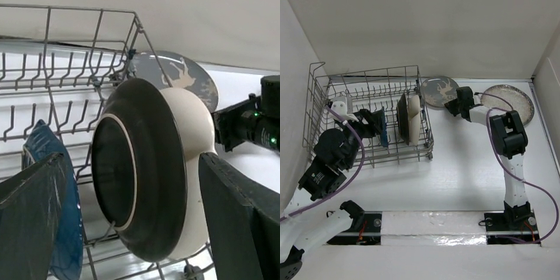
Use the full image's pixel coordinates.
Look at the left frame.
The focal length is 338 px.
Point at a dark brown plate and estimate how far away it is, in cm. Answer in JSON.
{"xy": [138, 169], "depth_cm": 34.4}
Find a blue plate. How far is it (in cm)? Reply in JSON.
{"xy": [69, 221], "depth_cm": 33.9}
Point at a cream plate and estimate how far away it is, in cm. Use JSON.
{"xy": [193, 134], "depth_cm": 36.1}
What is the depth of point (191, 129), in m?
0.36
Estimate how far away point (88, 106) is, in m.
0.61
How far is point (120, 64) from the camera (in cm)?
67.3
